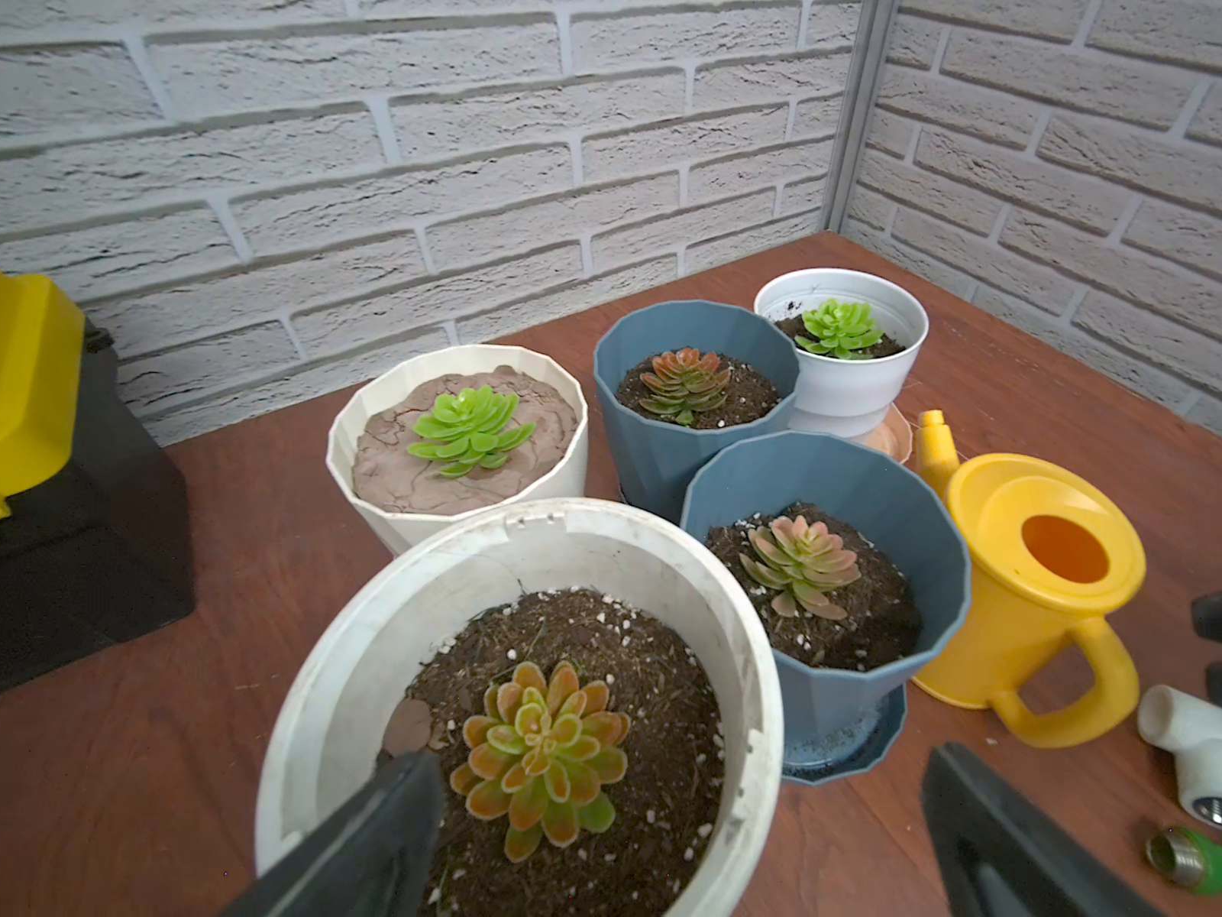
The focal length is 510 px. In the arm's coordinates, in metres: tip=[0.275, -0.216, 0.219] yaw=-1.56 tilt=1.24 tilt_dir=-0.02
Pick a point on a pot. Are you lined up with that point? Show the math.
Pot: pixel (518, 516)
Where the gripper would land if it went straight down: (661, 878)
Error right in the picture ~ -0.068 m
Error up in the picture ~ 0.112 m
Picture right, in the arm's axes = (cos(yaw), sin(yaw)) = (cos(-1.56), sin(-1.56)) = (0.011, -1.000)
Picture up, in the arm's axes = (-sin(yaw), cos(yaw)) = (1.000, 0.011)
Move = error right * picture right + error up * picture up = -0.068 * (0.011, -1.000) + 0.112 * (1.000, 0.011) = (0.111, 0.069) m
Target = tip + move = (0.275, -0.216) + (0.111, 0.069) = (0.386, -0.147) m
Distance to move = sqrt(0.111**2 + 0.069**2) = 0.131 m
Lined up (within 0.02 m)? 0.131 >= 0.02, so no
